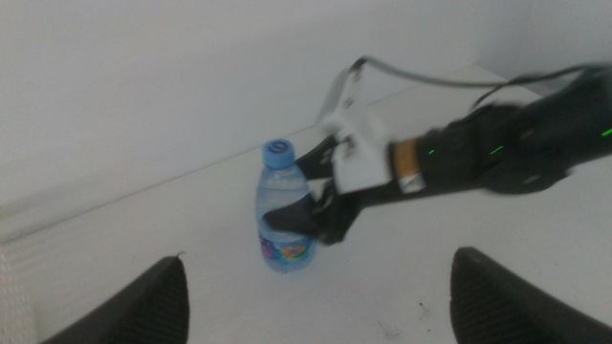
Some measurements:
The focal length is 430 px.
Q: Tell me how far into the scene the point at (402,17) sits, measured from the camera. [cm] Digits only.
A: 71.9
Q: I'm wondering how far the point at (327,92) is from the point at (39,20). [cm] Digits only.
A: 41.3
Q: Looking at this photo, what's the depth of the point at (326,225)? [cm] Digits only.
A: 39.5
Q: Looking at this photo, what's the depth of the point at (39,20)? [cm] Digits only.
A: 45.9
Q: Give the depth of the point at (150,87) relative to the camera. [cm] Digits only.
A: 56.3
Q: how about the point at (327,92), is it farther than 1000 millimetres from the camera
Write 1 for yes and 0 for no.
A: 0
